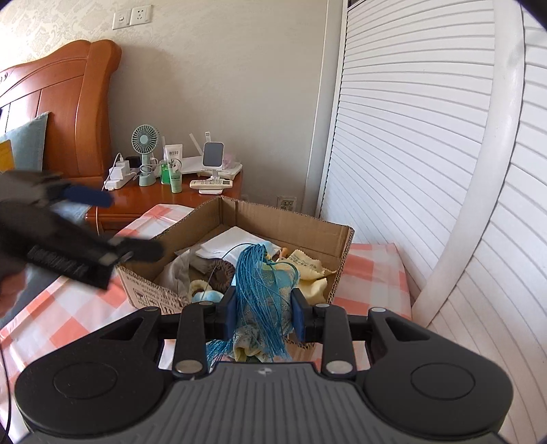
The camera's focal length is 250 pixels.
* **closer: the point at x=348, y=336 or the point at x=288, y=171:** point at x=348, y=336
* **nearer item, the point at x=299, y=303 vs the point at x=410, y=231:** point at x=299, y=303
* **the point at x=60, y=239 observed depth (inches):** 4.1
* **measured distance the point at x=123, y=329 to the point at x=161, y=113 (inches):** 40.1
